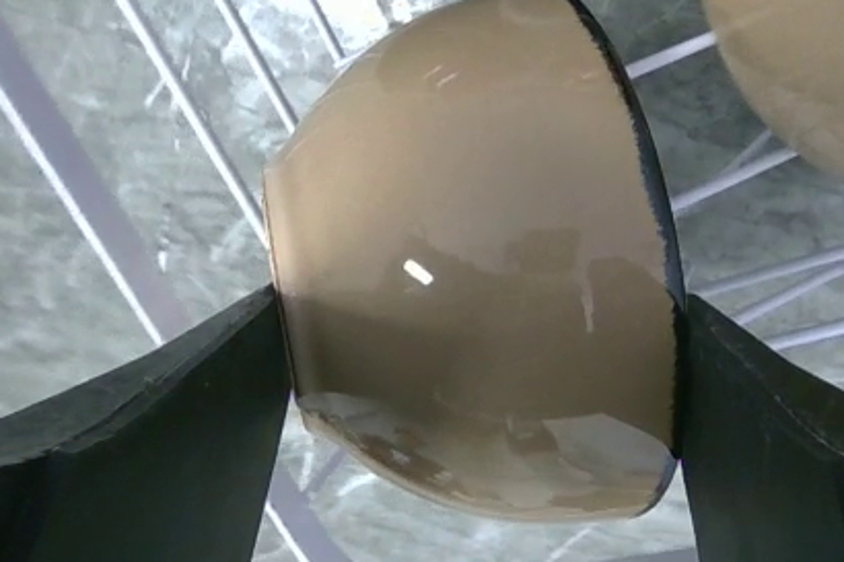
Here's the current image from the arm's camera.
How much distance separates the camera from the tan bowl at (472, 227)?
126 mm
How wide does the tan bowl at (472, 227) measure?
66 mm
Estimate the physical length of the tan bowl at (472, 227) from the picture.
93 mm
